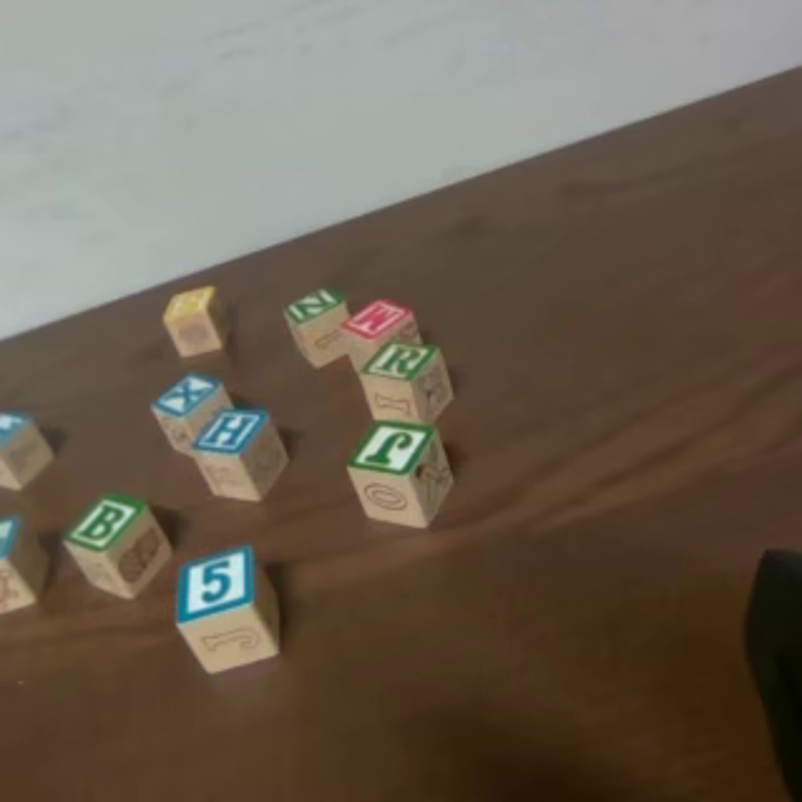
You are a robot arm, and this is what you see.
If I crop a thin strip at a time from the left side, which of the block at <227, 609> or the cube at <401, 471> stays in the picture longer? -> The cube.
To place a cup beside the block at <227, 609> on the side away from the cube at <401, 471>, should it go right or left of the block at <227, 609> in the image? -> Left.
